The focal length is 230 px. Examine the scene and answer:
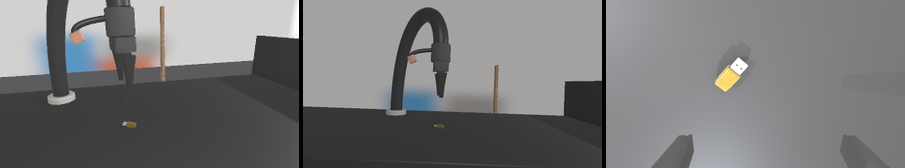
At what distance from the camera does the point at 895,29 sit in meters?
0.22

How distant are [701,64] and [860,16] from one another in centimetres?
15.4

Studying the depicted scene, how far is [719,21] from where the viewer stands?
0.21 meters

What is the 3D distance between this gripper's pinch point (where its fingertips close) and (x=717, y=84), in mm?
103

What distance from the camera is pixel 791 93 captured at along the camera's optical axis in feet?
0.80

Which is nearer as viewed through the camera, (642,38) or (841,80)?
(642,38)

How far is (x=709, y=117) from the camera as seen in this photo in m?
0.26

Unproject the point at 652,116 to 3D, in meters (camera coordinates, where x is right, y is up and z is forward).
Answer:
(-0.111, -0.035, 0.255)

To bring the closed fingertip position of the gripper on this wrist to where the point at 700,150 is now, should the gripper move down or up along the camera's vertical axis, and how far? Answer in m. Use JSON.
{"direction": "down", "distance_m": 0.042}

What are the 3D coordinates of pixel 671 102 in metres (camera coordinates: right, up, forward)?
(-0.088, -0.020, 0.248)

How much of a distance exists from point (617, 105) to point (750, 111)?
0.14 metres

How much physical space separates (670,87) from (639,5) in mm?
82

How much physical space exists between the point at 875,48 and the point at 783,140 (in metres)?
0.14

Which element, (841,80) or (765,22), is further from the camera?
(841,80)

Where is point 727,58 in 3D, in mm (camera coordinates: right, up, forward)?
(-27, 25, 227)

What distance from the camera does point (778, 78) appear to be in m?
0.24

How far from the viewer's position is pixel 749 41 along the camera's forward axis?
0.22m

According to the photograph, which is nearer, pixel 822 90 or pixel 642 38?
pixel 642 38

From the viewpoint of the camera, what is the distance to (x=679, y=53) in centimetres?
22.4

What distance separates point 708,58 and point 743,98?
5.5 centimetres

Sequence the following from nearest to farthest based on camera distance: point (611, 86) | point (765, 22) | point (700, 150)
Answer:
point (765, 22) → point (611, 86) → point (700, 150)

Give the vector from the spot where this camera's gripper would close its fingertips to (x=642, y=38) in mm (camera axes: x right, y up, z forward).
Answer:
(-112, 78, 75)

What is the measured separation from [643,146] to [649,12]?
0.15m

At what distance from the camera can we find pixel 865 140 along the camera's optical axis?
274 mm

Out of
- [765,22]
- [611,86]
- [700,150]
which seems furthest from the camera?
[700,150]

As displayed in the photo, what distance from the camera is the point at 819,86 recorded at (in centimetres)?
24.3

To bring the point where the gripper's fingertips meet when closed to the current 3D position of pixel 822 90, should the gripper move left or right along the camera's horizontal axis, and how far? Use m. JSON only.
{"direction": "right", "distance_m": 0.062}
